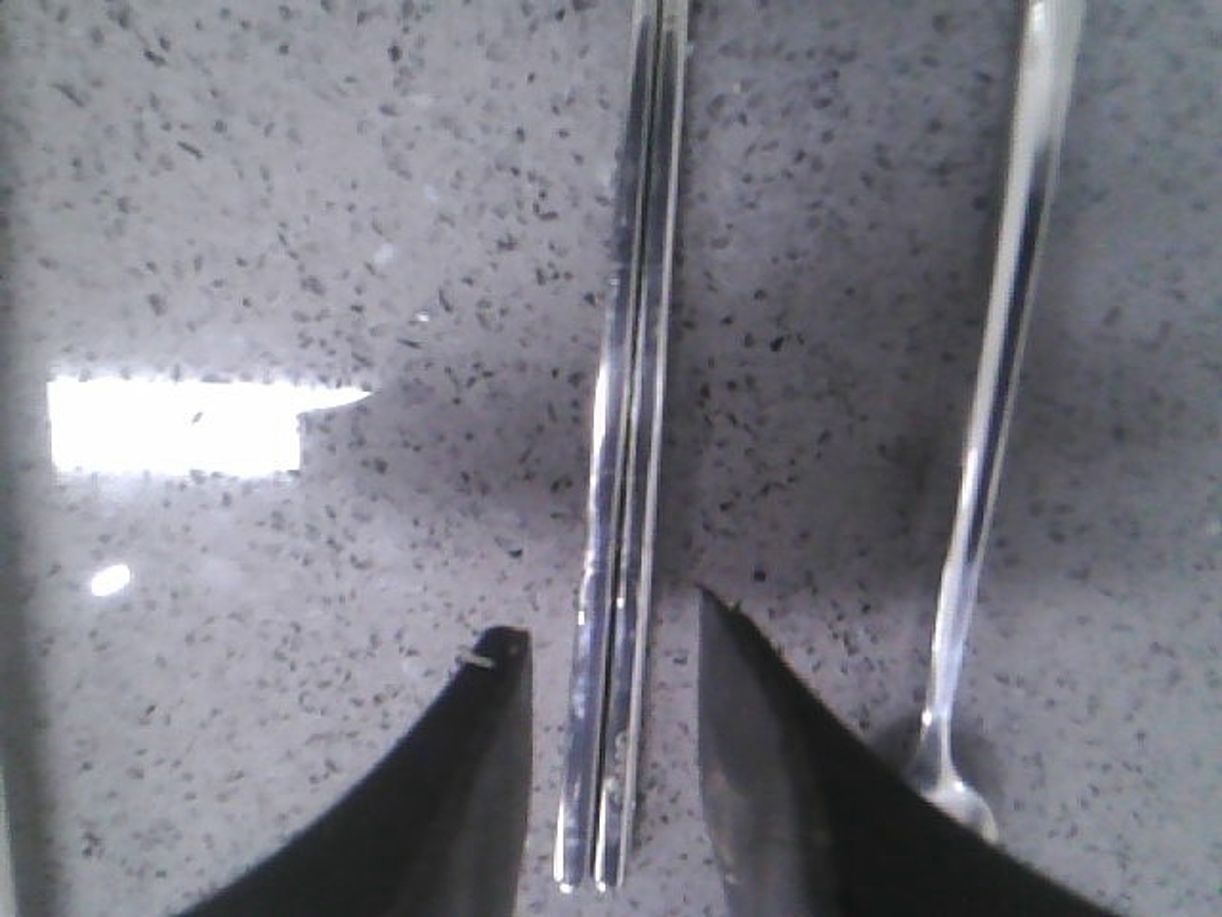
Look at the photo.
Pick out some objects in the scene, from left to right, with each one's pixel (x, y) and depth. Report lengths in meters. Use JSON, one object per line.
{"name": "metal chopstick", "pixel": [583, 749], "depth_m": 0.173}
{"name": "metal chopstick", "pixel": [632, 595], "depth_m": 0.166}
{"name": "metal spoon", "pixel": [1051, 27], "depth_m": 0.149}

